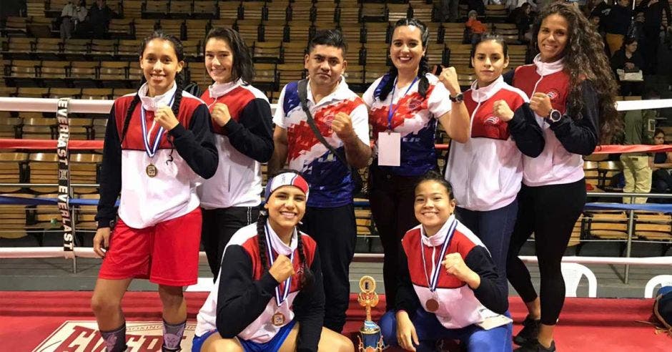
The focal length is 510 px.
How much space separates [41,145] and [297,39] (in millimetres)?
8083

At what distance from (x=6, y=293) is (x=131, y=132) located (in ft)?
5.38

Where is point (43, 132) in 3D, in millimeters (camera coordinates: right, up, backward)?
(-4185, 630, -7328)

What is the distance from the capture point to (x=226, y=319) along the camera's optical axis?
1.76 metres

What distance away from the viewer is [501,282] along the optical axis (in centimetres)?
210

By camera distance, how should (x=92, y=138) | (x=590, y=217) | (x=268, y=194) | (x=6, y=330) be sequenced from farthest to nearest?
(x=92, y=138) → (x=590, y=217) → (x=6, y=330) → (x=268, y=194)

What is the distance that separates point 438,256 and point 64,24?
1076cm

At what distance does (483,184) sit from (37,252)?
7.48ft

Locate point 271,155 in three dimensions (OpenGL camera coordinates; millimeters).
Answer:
(-259, 82, -2047)

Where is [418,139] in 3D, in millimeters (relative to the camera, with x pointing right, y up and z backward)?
(342, 149, -2115)

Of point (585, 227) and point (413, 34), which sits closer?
point (413, 34)

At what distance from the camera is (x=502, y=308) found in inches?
79.3

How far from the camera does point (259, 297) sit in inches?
68.6

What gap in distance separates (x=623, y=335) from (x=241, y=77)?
223 centimetres

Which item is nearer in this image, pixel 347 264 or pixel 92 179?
pixel 347 264

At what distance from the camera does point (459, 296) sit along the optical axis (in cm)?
206

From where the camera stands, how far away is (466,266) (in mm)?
1949

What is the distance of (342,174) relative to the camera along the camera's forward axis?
2.08 m

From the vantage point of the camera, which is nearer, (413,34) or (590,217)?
(413,34)

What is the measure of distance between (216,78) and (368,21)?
30.8 feet

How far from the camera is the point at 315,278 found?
1.98m

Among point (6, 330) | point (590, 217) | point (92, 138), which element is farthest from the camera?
point (92, 138)

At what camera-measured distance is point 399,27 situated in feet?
6.68
